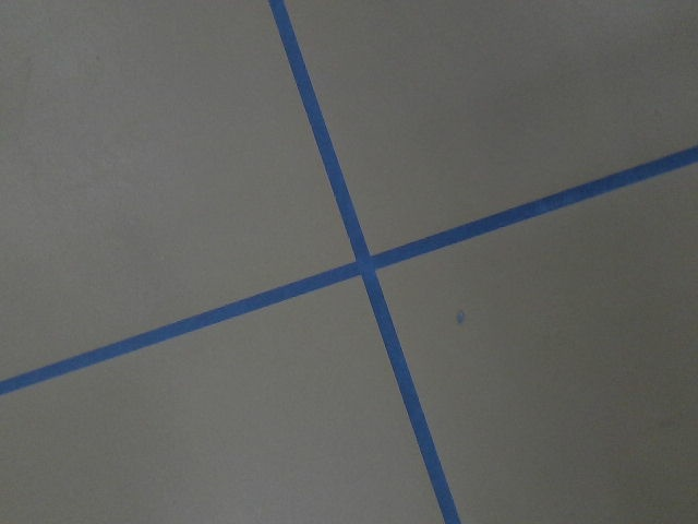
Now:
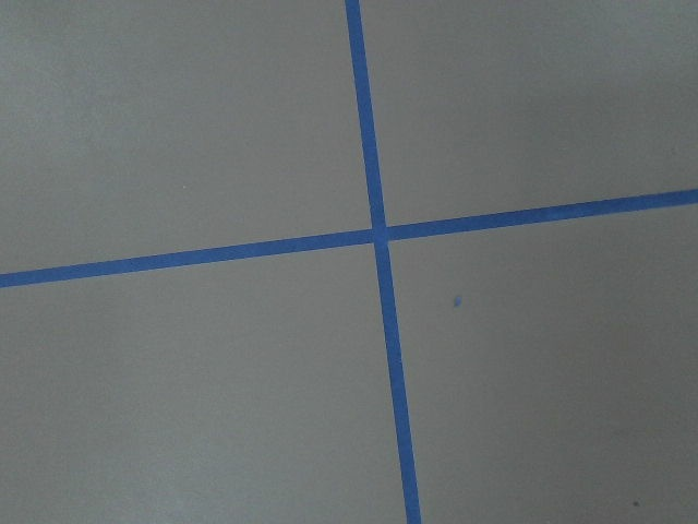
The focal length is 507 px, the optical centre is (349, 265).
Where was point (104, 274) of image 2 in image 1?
[103, 360]
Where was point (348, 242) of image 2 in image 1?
[335, 280]
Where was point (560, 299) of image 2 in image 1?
[568, 294]
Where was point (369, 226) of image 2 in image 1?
[352, 259]
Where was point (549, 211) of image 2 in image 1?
[536, 204]
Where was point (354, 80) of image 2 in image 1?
[307, 114]
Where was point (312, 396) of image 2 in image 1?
[331, 445]
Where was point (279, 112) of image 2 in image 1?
[240, 164]
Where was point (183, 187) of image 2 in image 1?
[162, 258]
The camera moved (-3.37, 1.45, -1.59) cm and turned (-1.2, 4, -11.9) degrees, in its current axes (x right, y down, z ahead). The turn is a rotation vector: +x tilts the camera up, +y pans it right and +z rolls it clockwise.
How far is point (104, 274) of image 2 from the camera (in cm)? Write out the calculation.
Same point in image 1: (103, 360)
Lens distortion: small
Corrected for the turn = (103, 360) rotated by (1.2, -4, 11.9) degrees = (45, 294)
Shift in x = 45 - 104 = -59 px
Pixels from centre = 45 - 349 = -304 px
Depth = (focal length * move right - pixels from centre * move ahead) / shift = (507 * (-3.37) - (-304) * (-1.59)) / (-59) = (-1708.59 - 483.36) / (-59) = -2191.95 / (-59) = 37.2 cm
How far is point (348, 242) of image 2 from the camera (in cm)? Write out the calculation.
Same point in image 1: (335, 280)
Lens distortion: small
Corrected for the turn = (335, 280) rotated by (1.2, -4, 11.9) degrees = (298, 263)
Shift in x = 298 - 348 = -50 px
Pixels from centre = 298 - 349 = -51 px
Depth = (focal length * move right - pixels from centre * move ahead) / shift = (507 * (-3.37) - (-51) * (-1.59)) / (-50) = (-1708.59 - 81.09) / (-50) = -1789.68 / (-50) = 35.8 cm
